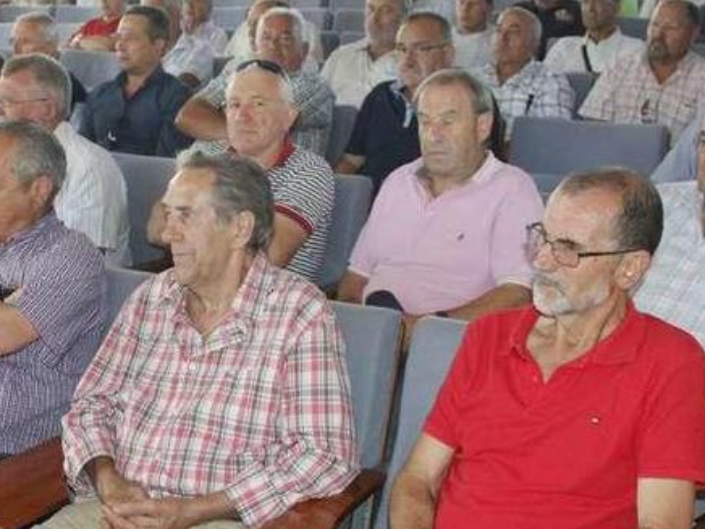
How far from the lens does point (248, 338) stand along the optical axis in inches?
86.3

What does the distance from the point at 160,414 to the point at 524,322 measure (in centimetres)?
68

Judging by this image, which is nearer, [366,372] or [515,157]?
[366,372]

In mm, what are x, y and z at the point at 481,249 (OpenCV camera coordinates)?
(315, -35, 3035)

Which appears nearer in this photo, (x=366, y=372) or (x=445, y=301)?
(x=366, y=372)

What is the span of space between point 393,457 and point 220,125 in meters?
2.14

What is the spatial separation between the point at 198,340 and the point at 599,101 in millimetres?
3219

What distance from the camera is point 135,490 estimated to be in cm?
215

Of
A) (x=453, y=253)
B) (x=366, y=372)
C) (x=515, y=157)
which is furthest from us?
(x=515, y=157)

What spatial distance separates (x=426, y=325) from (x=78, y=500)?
72cm

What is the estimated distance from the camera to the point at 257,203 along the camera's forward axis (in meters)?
2.29

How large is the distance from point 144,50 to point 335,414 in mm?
2877

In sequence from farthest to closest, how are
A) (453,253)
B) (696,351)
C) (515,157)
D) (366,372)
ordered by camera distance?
(515,157)
(453,253)
(366,372)
(696,351)

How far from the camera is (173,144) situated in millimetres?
4547

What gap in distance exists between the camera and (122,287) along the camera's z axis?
2.57 metres

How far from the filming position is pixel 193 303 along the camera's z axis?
232 centimetres

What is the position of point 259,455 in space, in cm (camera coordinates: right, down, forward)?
(-17, 34, 216)

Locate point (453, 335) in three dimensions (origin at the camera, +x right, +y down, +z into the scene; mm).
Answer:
(184, 130, 2242)

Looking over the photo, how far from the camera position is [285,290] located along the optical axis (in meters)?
2.23

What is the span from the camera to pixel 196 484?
7.11ft

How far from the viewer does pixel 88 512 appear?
2.21m

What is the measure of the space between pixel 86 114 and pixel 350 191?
1.73 m

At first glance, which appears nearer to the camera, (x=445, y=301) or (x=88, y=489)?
(x=88, y=489)
